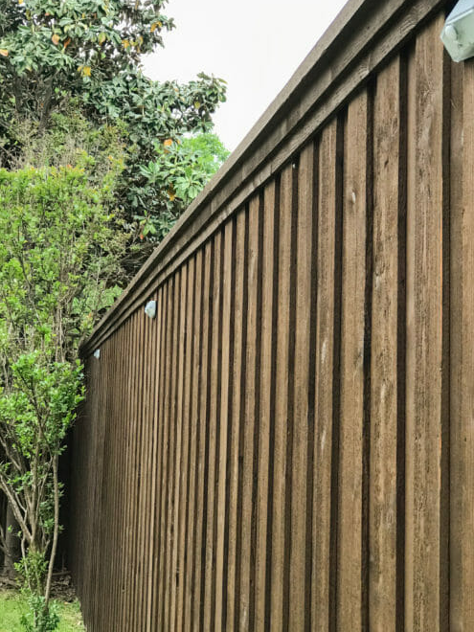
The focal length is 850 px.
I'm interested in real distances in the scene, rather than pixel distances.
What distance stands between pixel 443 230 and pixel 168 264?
2894 millimetres

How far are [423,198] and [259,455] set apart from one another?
1.13 metres

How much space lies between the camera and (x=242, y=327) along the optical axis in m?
2.62

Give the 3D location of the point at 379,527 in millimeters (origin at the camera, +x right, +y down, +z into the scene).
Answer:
(252, 373, 1512)

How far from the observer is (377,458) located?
1.54 meters

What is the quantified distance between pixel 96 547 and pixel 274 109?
550 centimetres

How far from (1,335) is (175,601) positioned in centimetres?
395

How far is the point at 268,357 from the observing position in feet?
7.49

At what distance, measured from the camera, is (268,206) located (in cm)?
240

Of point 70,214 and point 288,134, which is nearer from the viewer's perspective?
point 288,134

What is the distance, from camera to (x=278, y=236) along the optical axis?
2285 millimetres

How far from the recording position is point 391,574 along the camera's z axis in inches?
57.1

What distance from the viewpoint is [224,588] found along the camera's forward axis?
2643 millimetres

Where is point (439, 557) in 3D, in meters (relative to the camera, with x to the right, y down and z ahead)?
(0.30, 0.36, 1.28)

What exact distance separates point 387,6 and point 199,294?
75.7 inches

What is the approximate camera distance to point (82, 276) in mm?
8382

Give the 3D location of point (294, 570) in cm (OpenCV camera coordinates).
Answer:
(13, 58, 196)

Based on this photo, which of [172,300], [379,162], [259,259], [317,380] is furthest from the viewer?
[172,300]

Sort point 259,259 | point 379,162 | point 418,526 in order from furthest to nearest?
point 259,259 > point 379,162 > point 418,526

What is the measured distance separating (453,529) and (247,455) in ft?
4.12

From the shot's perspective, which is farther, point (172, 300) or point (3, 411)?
point (3, 411)

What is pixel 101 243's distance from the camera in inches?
394

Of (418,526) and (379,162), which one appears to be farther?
(379,162)
